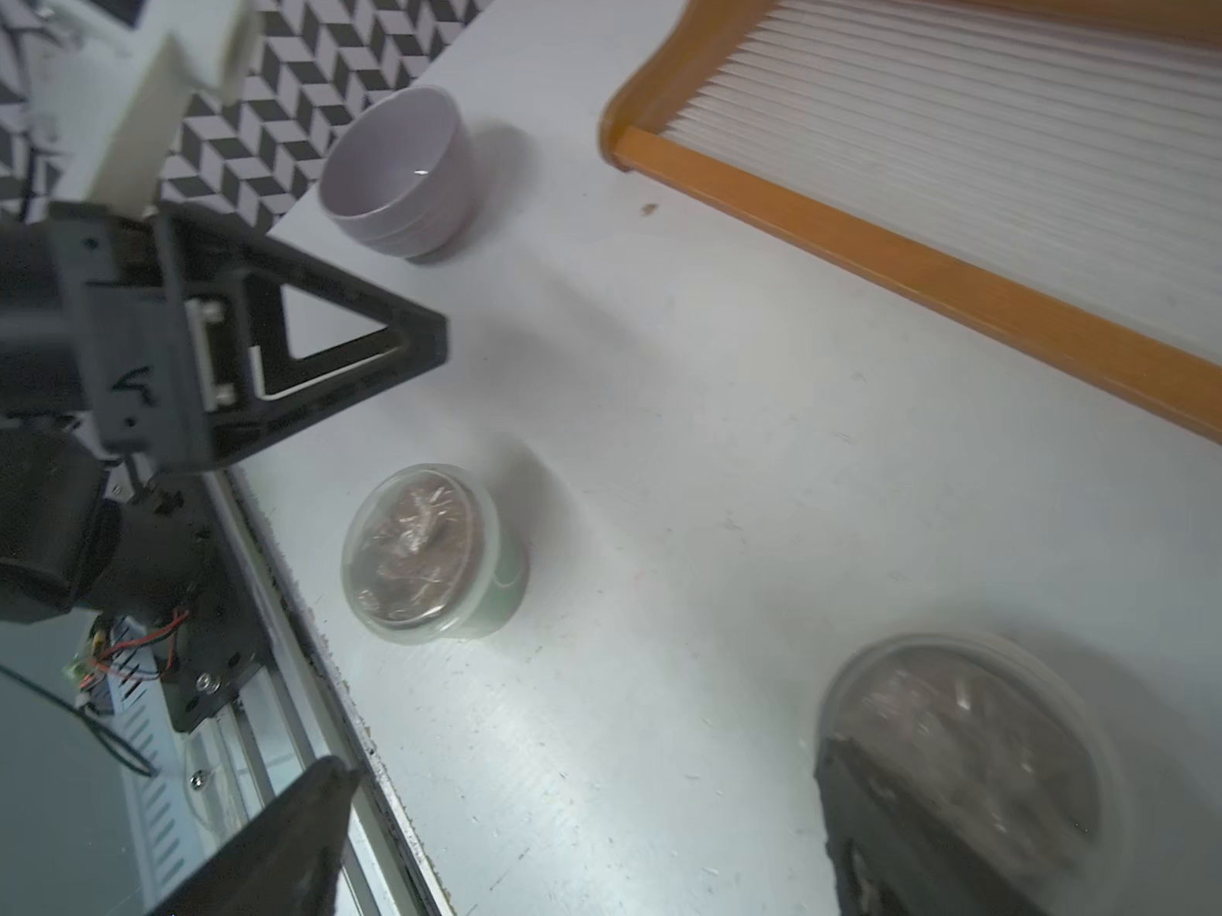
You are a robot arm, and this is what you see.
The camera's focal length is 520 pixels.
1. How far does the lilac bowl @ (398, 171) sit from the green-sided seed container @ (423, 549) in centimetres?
Approximately 31.7 cm.
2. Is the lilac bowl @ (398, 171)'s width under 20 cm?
Yes.
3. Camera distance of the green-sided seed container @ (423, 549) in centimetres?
Approximately 23.9 cm.
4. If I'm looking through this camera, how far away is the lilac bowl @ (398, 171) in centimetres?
Approximately 41.4 cm.
